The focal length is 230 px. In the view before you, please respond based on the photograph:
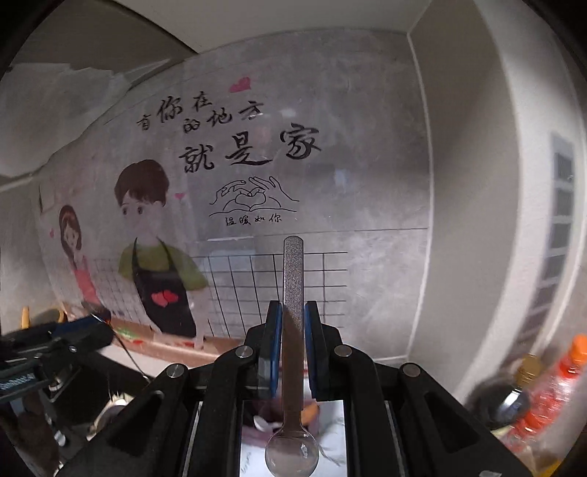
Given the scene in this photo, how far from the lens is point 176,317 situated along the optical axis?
459 mm

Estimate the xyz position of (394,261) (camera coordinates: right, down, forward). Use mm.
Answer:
(171, 21, 350)

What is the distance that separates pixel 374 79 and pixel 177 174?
0.362m

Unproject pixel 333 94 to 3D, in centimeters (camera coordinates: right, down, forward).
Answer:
(6.0, -23.0, 27.5)

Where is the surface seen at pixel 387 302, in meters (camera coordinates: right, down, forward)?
(0.172, 0.097, 0.378)

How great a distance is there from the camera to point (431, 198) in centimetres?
30.6

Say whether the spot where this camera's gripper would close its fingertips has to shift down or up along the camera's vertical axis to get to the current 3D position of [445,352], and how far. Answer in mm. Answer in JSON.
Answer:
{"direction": "down", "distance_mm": 118}

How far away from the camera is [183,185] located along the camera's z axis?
350mm

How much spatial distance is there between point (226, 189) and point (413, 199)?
0.298 metres

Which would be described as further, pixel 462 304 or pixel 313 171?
pixel 313 171

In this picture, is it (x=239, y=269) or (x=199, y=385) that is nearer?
(x=199, y=385)

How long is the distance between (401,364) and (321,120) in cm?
49.6

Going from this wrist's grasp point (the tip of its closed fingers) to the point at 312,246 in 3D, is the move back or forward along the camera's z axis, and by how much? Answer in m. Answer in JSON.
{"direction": "forward", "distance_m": 0.231}

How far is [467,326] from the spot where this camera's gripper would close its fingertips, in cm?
23.9

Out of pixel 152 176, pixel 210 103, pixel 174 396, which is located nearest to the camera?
pixel 174 396

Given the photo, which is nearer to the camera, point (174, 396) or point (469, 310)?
point (174, 396)

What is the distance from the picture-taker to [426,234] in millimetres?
327

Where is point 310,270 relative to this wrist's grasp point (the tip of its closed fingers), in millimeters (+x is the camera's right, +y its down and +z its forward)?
(29, -1, 245)

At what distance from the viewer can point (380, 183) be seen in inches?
12.31

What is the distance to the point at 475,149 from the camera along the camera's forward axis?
6.81 inches

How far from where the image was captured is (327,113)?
28.7 centimetres

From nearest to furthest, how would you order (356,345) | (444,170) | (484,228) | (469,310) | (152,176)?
1. (484,228)
2. (469,310)
3. (444,170)
4. (152,176)
5. (356,345)

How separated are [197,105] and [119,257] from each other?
39.1 cm

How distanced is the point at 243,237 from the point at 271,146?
15.4cm

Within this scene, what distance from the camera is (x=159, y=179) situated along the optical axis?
35.2 cm

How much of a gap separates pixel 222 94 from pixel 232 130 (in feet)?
0.231

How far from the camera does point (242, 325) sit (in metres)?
0.435
